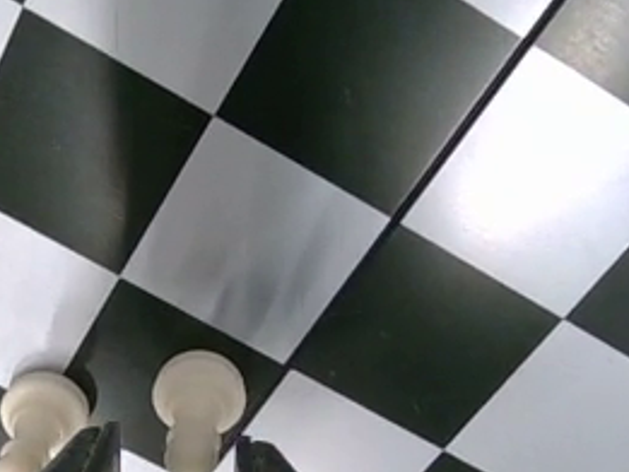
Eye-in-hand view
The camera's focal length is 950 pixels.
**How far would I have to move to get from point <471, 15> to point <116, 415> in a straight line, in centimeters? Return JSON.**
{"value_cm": 9}

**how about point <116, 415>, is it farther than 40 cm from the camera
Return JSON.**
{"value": false}

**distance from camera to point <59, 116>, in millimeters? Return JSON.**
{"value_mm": 142}

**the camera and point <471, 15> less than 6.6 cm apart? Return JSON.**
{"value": false}

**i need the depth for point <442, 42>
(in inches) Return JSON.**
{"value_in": 5}

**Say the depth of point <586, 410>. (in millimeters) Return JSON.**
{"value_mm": 164}

